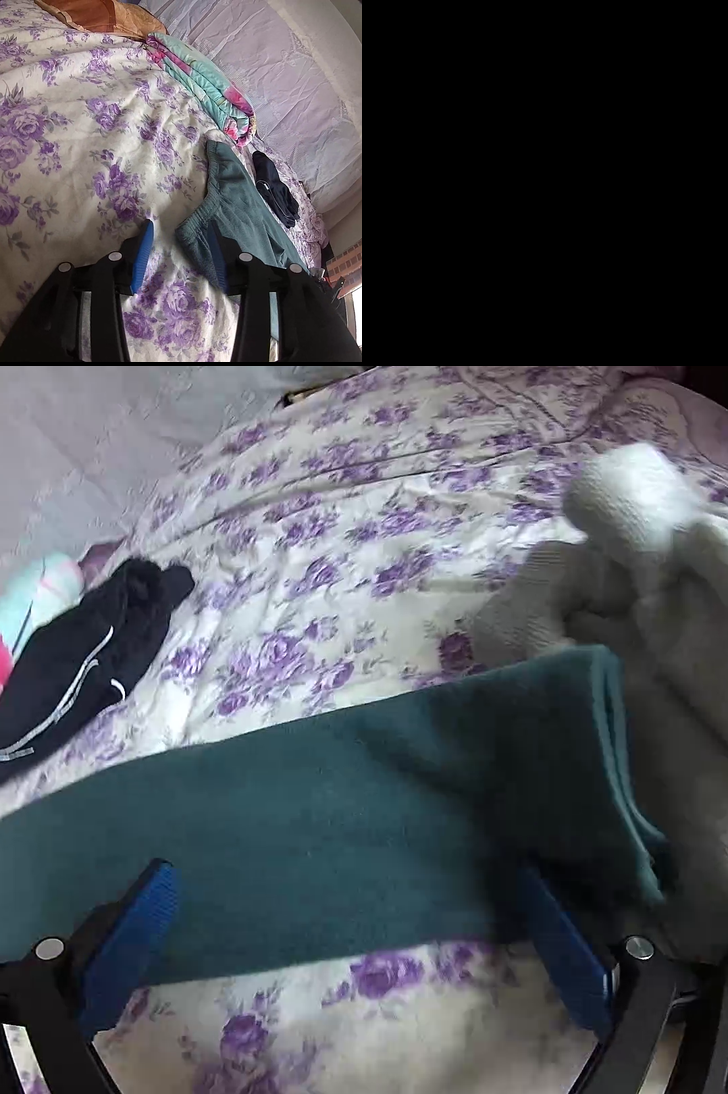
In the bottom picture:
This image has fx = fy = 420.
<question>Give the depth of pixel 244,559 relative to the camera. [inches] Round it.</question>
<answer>It's about 14 inches away.</answer>
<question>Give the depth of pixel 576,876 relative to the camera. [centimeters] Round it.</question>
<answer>It's about 9 centimeters away.</answer>
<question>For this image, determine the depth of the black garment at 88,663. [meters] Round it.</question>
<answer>Close to 0.26 meters.</answer>
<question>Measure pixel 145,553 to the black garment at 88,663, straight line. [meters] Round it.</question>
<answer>Around 0.30 meters.</answer>
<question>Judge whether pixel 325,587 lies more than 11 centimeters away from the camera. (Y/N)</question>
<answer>Y</answer>
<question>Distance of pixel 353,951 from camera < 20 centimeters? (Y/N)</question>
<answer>Y</answer>
